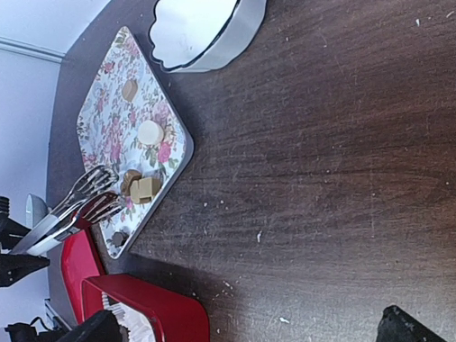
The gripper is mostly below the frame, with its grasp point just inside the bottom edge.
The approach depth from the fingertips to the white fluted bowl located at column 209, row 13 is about 27.4 centimetres.
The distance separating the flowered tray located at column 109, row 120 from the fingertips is 41.7 centimetres.
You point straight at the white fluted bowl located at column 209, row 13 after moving 3.8 centimetres left and 11.8 centimetres up.
